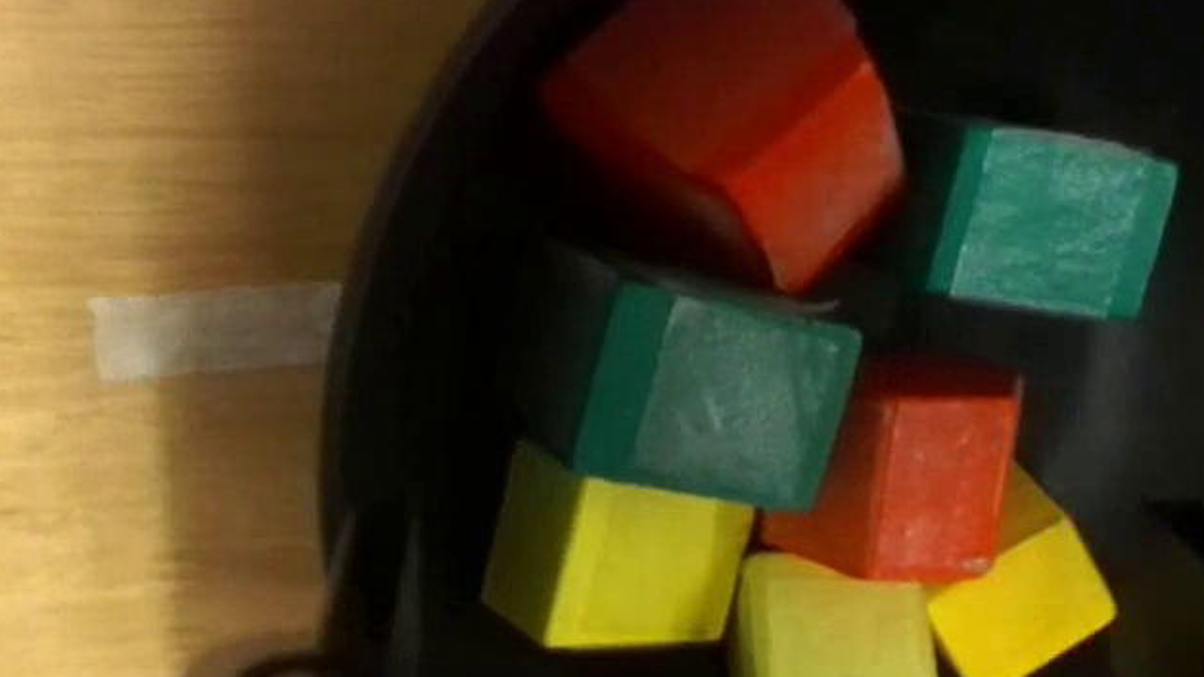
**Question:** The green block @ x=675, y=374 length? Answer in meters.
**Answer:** My estimate is 0.045 m.

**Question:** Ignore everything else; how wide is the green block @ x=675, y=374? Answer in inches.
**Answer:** roughly 1.1 in

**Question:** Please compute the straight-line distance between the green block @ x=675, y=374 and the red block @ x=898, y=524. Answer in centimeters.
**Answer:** Just about 4.3 cm.

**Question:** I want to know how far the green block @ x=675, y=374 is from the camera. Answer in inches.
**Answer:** It's 7.2 in away.

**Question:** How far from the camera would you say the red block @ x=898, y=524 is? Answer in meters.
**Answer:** 0.201 m, roughly.

